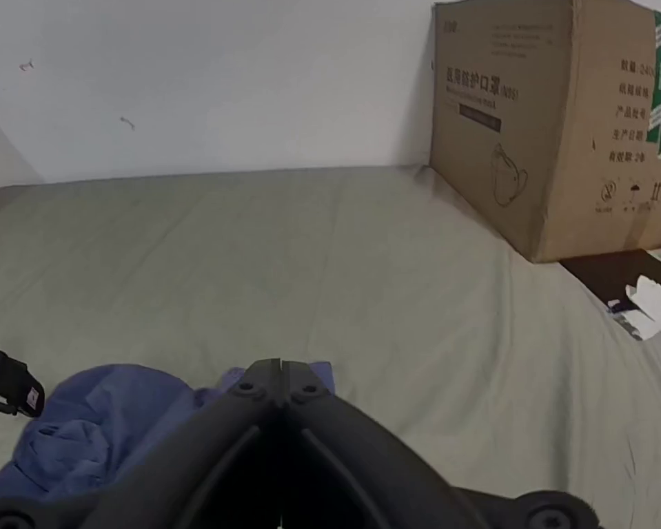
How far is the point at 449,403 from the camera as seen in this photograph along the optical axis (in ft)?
1.364

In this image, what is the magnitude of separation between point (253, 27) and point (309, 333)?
0.855m

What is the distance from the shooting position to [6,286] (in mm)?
539

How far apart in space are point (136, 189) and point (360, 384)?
2.731 ft

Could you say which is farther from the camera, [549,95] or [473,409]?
[549,95]

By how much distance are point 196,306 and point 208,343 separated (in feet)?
0.286

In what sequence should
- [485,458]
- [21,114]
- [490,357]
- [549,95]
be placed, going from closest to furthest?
[485,458], [490,357], [549,95], [21,114]

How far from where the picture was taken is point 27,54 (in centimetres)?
82.0

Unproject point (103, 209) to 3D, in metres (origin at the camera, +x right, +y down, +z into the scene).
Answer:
(-0.549, -0.120, 0.837)

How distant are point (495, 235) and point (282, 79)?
2.300 ft

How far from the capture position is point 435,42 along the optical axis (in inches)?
39.52

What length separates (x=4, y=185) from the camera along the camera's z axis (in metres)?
1.016

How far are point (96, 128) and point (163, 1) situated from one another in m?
0.436

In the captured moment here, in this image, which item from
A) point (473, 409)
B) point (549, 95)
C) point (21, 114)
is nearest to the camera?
point (473, 409)

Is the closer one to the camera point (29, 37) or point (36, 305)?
point (36, 305)

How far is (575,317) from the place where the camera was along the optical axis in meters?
0.535

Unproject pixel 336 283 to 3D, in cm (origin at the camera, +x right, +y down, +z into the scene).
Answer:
(0.9, 3.0, 61.9)

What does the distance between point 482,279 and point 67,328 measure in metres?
0.647

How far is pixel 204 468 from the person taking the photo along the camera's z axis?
6.8cm

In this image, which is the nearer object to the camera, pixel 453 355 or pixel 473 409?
pixel 473 409

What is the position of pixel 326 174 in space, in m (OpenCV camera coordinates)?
(-0.009, -0.250, 1.078)

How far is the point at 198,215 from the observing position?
0.822 m

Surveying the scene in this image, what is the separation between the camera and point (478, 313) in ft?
1.823
